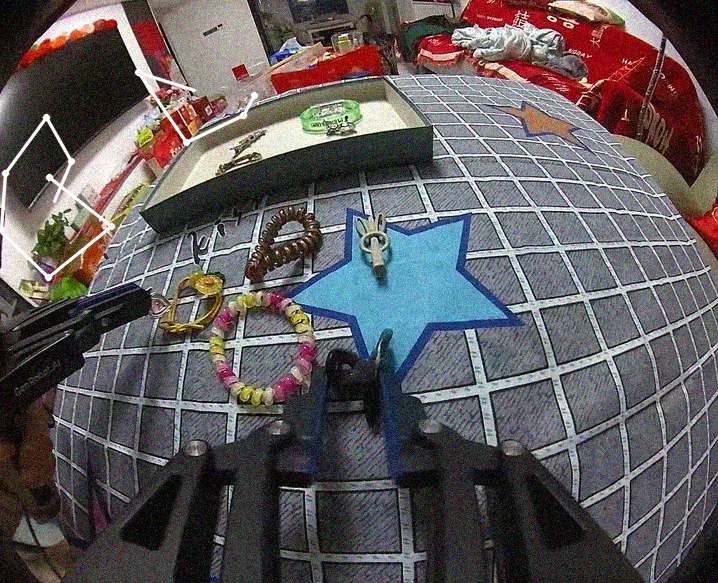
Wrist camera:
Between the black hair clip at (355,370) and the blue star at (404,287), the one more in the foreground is the black hair clip.
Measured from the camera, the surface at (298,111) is 32 centimetres away.
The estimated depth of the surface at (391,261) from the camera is 16 centimetres.
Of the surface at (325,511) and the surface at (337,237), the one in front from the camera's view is the surface at (325,511).
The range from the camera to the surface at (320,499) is 11 centimetres.
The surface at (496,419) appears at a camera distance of 11 centimetres.
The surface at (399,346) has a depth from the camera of 14 centimetres.
